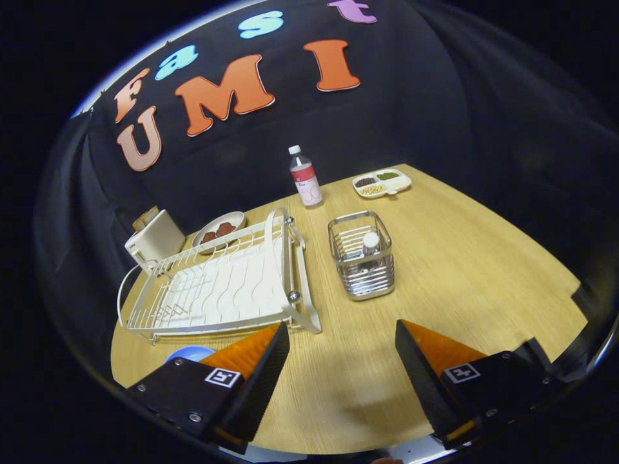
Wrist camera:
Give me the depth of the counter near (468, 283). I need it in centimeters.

22.2

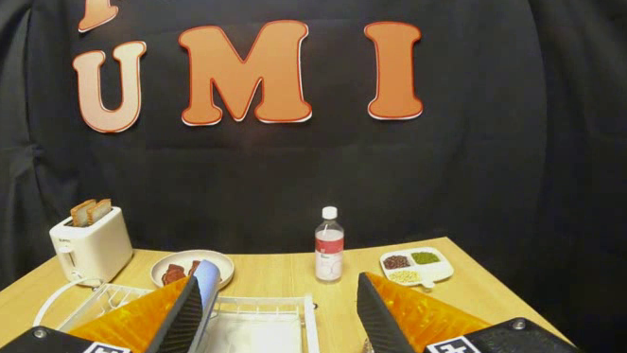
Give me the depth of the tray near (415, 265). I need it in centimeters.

65.4

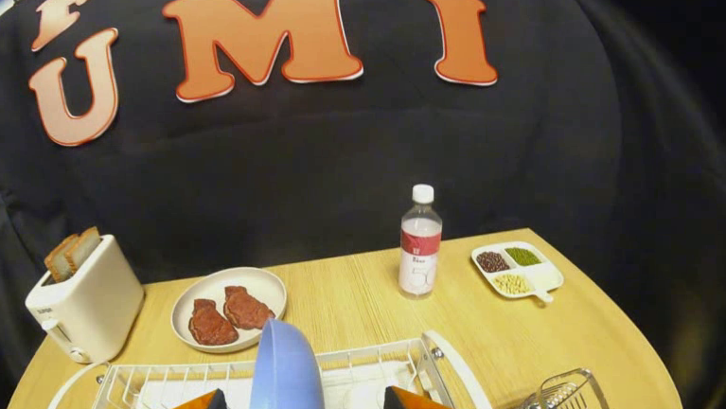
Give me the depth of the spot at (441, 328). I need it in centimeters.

39.7

